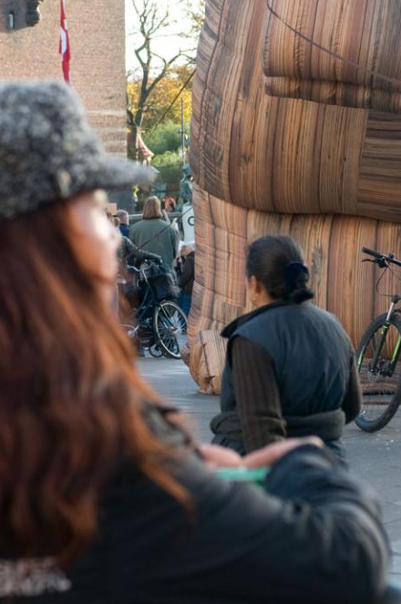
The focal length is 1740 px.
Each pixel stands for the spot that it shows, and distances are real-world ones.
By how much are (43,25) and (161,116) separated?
65.6 ft

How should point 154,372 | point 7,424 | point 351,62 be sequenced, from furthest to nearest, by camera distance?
point 154,372 > point 351,62 > point 7,424

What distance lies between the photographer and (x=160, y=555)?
1.87 m

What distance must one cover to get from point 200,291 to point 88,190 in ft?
36.4

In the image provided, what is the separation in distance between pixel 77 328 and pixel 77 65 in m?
44.9

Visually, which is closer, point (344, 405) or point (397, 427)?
point (344, 405)

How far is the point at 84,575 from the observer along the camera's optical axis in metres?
1.85

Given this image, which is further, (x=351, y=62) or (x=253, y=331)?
(x=351, y=62)

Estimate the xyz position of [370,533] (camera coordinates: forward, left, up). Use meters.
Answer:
(1.96, -0.19, -0.26)

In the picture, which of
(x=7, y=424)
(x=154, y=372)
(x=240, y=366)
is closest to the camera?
(x=7, y=424)

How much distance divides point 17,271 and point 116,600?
364mm

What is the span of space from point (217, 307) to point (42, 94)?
1083 centimetres

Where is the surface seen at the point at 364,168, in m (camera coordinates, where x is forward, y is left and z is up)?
(11.76, -1.11, 0.90)

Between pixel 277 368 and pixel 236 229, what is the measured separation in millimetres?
6835

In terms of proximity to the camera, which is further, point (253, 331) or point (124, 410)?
point (253, 331)

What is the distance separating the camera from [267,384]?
218 inches

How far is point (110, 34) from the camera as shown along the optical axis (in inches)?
1857

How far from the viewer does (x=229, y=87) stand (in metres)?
11.9

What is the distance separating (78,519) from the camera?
1.79 metres

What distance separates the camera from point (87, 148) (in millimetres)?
1945

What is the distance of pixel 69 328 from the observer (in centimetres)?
181

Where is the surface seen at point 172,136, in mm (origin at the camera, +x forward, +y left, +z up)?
(74560, 1195, 7111)

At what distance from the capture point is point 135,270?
18707 mm
